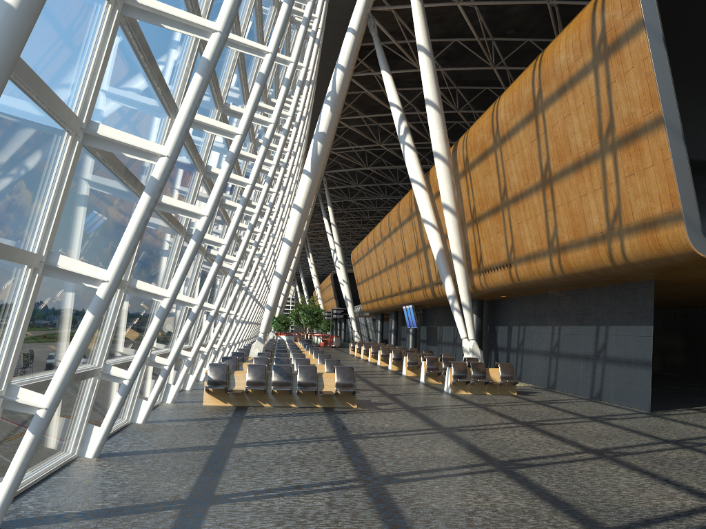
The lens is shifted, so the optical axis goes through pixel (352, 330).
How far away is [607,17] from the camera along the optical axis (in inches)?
428

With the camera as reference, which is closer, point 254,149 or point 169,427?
point 169,427

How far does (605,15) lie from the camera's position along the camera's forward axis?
10.9m

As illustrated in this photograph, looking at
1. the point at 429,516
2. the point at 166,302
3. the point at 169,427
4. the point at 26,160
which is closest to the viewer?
the point at 26,160

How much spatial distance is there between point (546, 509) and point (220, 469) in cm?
365

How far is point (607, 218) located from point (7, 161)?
11.1 meters

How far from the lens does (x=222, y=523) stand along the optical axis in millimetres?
5185

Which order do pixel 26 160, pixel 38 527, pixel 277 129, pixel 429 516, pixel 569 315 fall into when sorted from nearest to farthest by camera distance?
pixel 26 160 < pixel 38 527 < pixel 429 516 < pixel 569 315 < pixel 277 129

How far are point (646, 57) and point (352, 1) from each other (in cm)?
1587

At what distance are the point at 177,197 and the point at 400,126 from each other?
641 inches

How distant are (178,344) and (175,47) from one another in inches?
191

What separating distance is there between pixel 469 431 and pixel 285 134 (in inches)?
291

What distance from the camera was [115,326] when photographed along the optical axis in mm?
7583

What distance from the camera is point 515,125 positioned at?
50.3 ft

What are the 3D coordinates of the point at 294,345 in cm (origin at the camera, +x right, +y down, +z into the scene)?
(-272, 69, 2809)

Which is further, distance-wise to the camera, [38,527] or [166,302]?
[166,302]

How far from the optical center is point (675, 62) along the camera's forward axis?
14.6 metres

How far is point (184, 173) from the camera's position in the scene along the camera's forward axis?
9.25 meters

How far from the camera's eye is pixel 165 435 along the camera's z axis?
9161mm

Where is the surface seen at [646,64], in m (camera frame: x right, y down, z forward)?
(4.88, -4.43, 10.11)

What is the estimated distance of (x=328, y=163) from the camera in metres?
55.9

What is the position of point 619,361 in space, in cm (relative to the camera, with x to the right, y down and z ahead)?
(668, 79, 1524)

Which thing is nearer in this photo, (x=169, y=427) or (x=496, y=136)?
(x=169, y=427)
